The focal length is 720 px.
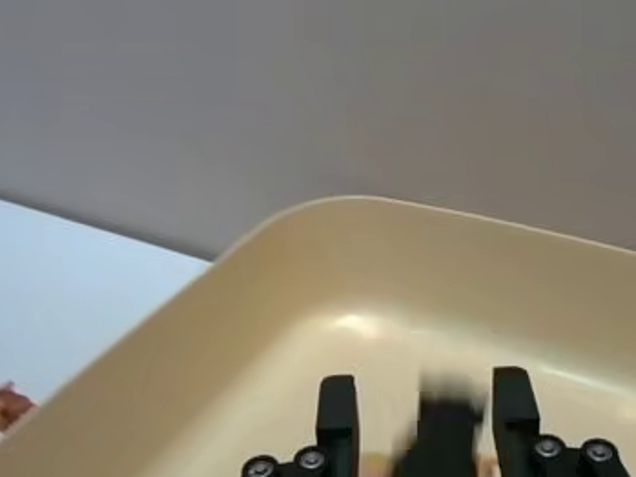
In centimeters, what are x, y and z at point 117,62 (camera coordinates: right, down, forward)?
(-12.1, -10.8, 46.0)

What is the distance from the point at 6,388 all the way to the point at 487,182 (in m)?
0.254

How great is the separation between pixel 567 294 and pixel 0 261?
15.80 inches

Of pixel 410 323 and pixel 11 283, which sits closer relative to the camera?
pixel 410 323

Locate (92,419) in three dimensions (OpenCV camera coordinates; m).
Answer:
(-0.097, 0.079, 0.325)

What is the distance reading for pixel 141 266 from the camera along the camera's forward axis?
0.524 meters

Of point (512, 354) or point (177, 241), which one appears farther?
point (177, 241)

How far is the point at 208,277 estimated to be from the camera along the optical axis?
1.211ft

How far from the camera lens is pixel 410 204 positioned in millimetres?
382

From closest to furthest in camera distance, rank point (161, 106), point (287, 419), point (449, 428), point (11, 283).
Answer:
point (449, 428) < point (287, 419) < point (161, 106) < point (11, 283)

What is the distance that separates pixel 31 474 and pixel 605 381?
0.885 ft

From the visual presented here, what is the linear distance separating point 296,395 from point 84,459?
0.368 ft

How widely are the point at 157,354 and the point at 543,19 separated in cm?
23.4

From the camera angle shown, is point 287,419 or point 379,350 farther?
point 379,350

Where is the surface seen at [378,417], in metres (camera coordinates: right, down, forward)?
(0.032, 0.094, 0.373)

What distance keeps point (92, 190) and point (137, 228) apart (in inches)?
1.72

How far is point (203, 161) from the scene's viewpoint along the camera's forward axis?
46.7 cm

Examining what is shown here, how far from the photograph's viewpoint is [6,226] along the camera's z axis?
0.581 m

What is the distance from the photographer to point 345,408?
6.29 inches

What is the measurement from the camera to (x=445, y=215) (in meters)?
0.373

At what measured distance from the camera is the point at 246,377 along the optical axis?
39.7cm

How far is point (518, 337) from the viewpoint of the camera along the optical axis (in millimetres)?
379

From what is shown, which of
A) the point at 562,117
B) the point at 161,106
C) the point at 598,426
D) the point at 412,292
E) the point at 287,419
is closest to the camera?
the point at 562,117
